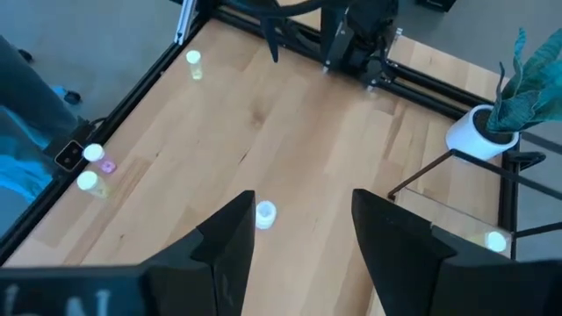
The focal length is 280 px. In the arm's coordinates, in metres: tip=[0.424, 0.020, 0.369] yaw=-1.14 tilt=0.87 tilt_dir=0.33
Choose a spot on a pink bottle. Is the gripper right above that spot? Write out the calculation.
Pink bottle: pixel (94, 154)
Where the gripper would land: (258, 283)
Offset right in the image ≈ -0.263 m
Offset up in the image ≈ 0.173 m
Image right, in the arm's axes = (cos(yaw), sin(yaw)) = (cos(-1.14), sin(-1.14)) = (0.418, -0.909)
Image up, in the arm's axes = (-sin(yaw), cos(yaw)) = (0.909, 0.418)
Move = offset right × image right + offset up × image up = -0.263 × (0.418, -0.909) + 0.173 × (0.909, 0.418) = (0.047, 0.311) m
Goal = tip + move = (0.424, 0.020) + (0.047, 0.311) = (0.471, 0.331) m
Distance to move = √(0.047² + 0.311²) = 0.315 m
Lined up (within 0.02 m)? 0.315 ≥ 0.02, so no
